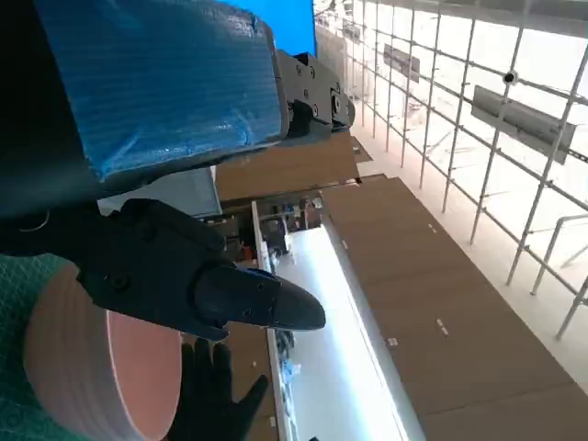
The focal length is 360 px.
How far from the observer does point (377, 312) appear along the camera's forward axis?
8.788ft

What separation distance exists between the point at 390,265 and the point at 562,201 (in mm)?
1506

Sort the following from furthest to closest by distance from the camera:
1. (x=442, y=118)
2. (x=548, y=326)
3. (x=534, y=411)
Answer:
(x=442, y=118)
(x=548, y=326)
(x=534, y=411)

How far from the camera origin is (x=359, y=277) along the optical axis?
2962 millimetres

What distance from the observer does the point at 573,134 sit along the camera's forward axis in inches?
109.87

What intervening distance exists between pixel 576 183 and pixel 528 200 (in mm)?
462

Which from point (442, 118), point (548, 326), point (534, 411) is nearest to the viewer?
point (534, 411)

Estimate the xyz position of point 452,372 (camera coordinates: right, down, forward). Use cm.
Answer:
(101.2, 94.8, 226.5)

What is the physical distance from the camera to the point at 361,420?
2358mm

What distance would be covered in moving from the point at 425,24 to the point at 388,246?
289.0 cm

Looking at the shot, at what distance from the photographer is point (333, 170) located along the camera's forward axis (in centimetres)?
369.3

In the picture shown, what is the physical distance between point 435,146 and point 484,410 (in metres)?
3.146

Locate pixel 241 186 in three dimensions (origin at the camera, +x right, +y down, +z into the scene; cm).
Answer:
(-51.7, -36.0, 361.5)

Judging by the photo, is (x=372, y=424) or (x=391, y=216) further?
(x=391, y=216)

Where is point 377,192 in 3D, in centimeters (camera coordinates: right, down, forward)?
(91.0, -32.9, 389.4)

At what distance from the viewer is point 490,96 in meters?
3.539

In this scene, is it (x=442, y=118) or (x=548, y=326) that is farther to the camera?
(x=442, y=118)

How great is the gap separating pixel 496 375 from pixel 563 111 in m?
2.138

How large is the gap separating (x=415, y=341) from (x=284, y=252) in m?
1.630

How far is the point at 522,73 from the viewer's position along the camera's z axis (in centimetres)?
318.0

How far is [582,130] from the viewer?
2730 millimetres

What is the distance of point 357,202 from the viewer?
149.00 inches

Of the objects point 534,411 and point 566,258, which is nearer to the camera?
point 534,411
